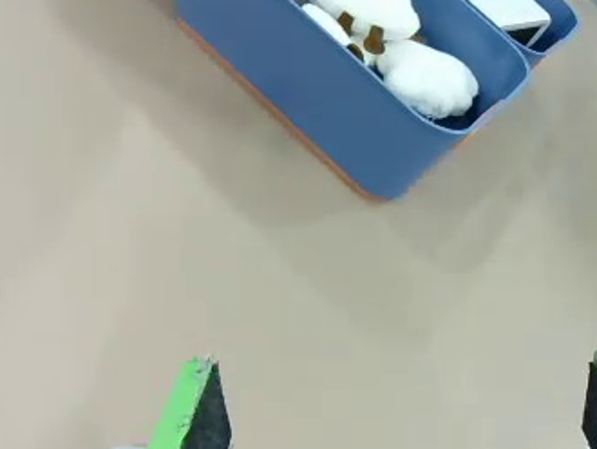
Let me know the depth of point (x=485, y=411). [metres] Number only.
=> 0.430
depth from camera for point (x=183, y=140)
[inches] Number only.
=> 18.2
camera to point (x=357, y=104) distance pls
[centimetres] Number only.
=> 45.3
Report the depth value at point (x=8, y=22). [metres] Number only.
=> 0.452
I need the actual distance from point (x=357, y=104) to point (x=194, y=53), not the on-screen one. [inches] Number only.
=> 6.0
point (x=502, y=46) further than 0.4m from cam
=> Yes
